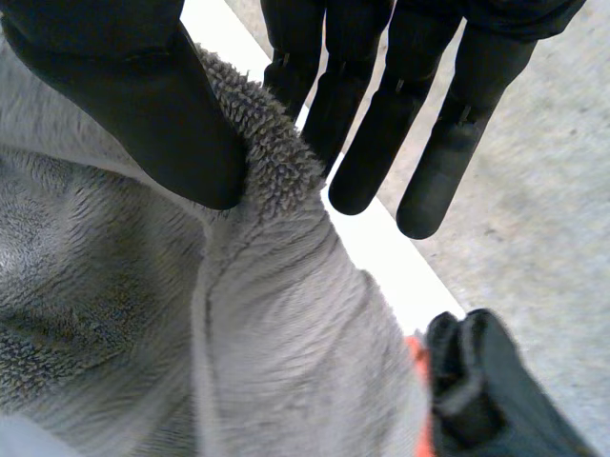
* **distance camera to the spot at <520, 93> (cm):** 50
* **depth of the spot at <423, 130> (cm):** 56
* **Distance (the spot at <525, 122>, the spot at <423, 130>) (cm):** 13
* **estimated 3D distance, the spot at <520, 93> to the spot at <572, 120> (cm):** 7
